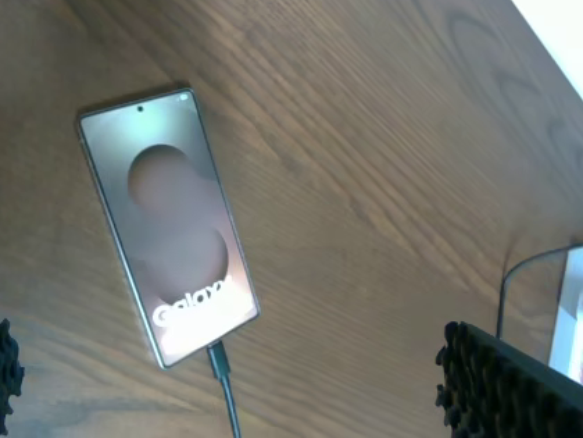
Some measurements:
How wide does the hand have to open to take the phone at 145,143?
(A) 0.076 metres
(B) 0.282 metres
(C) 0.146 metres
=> (A)
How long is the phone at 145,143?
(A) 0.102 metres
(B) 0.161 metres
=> (B)
